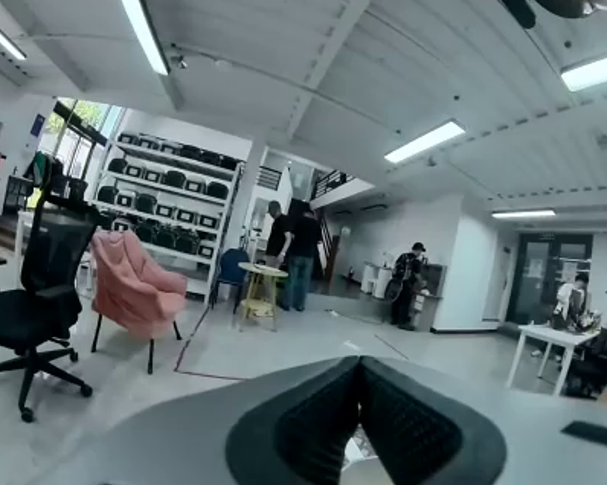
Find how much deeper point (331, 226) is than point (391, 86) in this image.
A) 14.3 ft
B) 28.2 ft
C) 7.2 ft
A) 14.3 ft
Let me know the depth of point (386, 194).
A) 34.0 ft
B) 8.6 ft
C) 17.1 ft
C) 17.1 ft
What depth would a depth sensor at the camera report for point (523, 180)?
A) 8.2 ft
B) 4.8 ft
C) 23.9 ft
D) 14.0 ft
A) 8.2 ft
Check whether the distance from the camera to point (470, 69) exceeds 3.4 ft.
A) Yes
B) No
A) Yes
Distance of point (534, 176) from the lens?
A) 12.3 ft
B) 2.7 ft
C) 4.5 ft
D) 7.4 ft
D) 7.4 ft
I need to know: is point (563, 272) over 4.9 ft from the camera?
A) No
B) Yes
B) Yes
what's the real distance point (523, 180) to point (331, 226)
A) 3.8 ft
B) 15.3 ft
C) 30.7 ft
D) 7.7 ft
B) 15.3 ft
